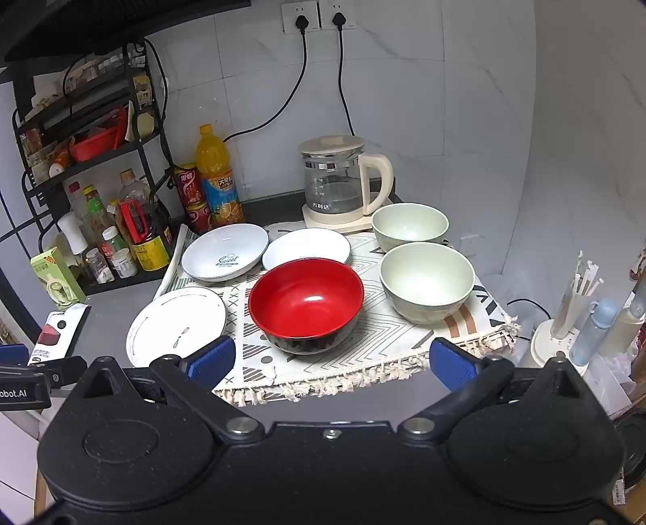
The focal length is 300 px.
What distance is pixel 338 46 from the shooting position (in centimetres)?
60.0

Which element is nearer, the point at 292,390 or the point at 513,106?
the point at 292,390

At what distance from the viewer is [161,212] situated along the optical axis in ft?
2.074

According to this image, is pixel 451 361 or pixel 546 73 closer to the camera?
pixel 451 361

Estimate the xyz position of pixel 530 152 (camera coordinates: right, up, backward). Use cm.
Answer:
(73.7, 42.0, -87.6)

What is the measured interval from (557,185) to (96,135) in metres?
1.324

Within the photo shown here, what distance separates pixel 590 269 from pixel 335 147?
706mm

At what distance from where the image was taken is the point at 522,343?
0.948 metres

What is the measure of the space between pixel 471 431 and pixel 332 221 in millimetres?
645

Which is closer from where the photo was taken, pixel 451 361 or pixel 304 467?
pixel 304 467

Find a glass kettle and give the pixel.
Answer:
[337, 182]

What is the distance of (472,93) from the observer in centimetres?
72.7

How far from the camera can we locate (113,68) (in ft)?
1.317

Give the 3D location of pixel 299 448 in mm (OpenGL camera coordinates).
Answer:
(-6, -35, -50)

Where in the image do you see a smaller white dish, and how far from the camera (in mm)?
(306,247), 650 mm

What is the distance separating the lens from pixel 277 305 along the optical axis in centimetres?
48.2

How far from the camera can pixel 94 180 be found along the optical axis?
2.044ft

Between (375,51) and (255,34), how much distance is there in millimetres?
303

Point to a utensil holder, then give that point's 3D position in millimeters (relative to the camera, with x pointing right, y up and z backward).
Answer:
(565, 323), at (649, -159, -635)

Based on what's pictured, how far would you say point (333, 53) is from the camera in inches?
24.05
